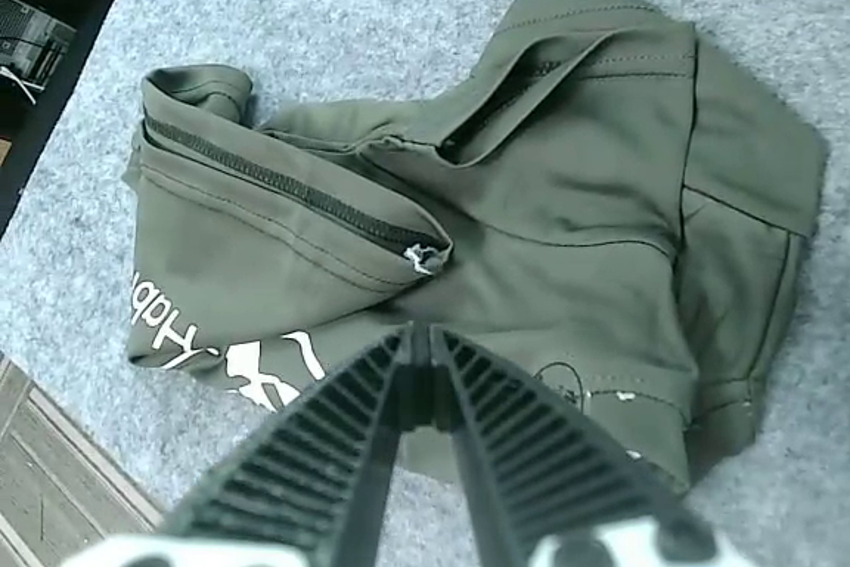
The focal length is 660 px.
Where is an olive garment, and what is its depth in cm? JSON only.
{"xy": [598, 207], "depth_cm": 23.5}
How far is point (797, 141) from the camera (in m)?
0.215
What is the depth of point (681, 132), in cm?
22.6
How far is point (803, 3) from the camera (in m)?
0.229
